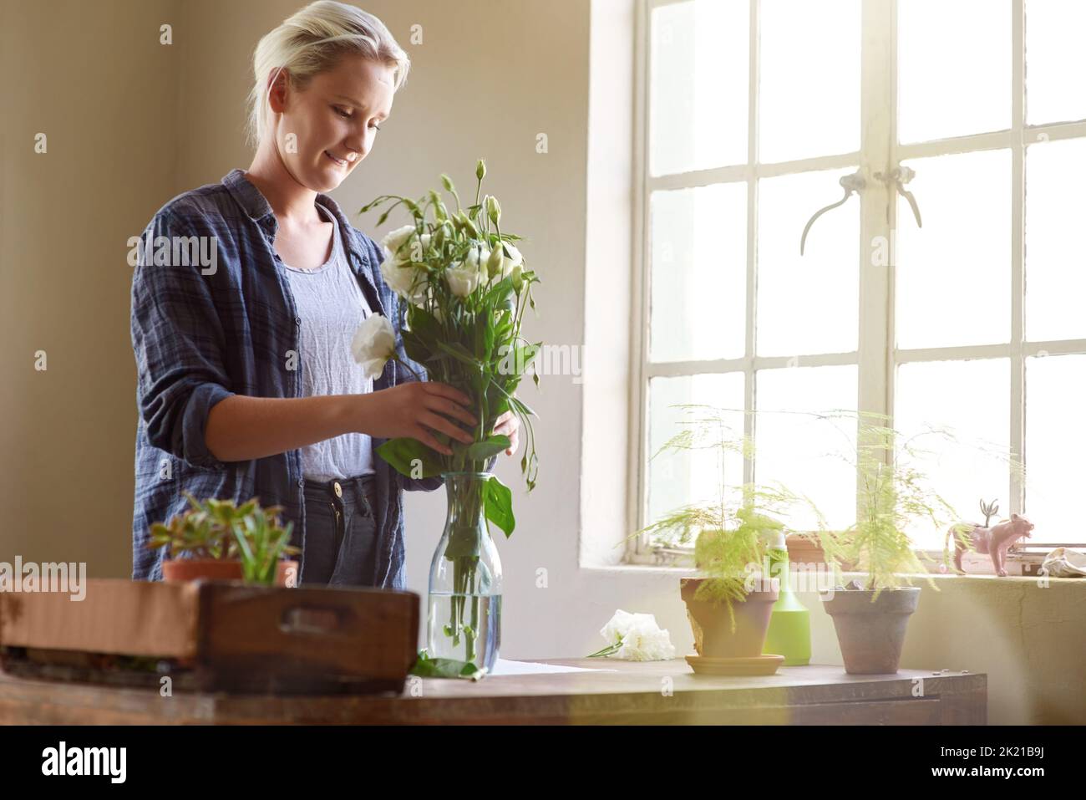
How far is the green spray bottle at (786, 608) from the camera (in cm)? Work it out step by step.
Opposite edges: (785, 535), (785, 664)
Actual size ≈ 20.4 cm
Size in pixels = 664 − 535 = 129 px
Focal length ≈ 1280 px
Distance = focal length × actual size / size in pixels = 1280 × 20.4 / 129 = 202.4 cm
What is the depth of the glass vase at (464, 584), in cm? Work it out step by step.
Opposite edges: (470, 472), (462, 663)
Actual size ≈ 23.0 cm
Size in pixels = √((470 − 462)² + (663 − 472)²) = 191 px
Distance = focal length × actual size / size in pixels = 1280 × 23.0 / 191 = 154.1 cm
